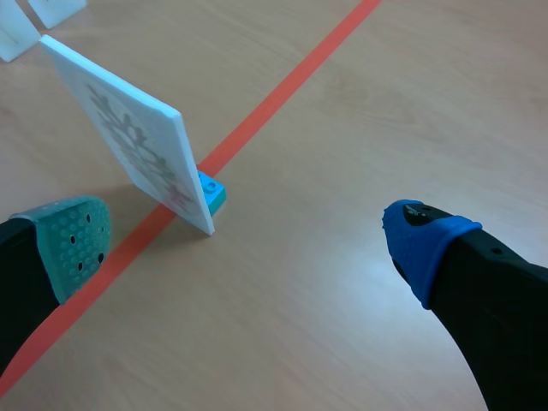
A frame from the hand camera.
Question: Compare the depth of the spot at pixel 370,160 and the spot at pixel 163,289. Which is farther?
A. the spot at pixel 163,289 B. the spot at pixel 370,160
Answer: B. the spot at pixel 370,160

Question: What is the depth value of the small teal block @ 211,193?
A. 126 millimetres B. 190 millimetres C. 285 millimetres
Answer: C. 285 millimetres

Question: Along the viewing direction, how far away is the spot at pixel 157,48?
A. 393 millimetres B. 203 millimetres
Answer: A. 393 millimetres

Question: quick q: the spot at pixel 257,335 farther from cam than the spot at pixel 413,261?
A. Yes B. No
Answer: A. Yes

Question: What's the distance from my viewpoint to the spot at pixel 145,53?
A. 146 millimetres B. 390 millimetres C. 239 millimetres
Answer: B. 390 millimetres

